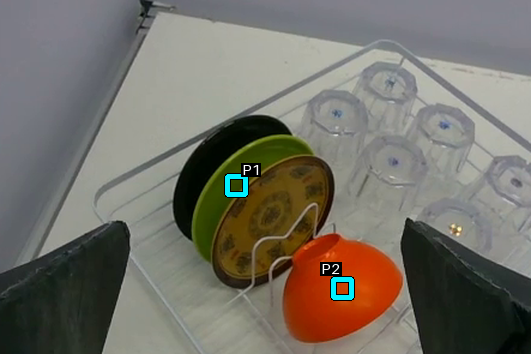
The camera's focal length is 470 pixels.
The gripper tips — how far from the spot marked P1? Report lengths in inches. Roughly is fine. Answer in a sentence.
The gap is 11 inches.
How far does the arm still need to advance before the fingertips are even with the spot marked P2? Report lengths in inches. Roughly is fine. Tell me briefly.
Something like 4 inches.
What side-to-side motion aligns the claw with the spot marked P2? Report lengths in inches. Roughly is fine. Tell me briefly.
From here, 2 inches right.
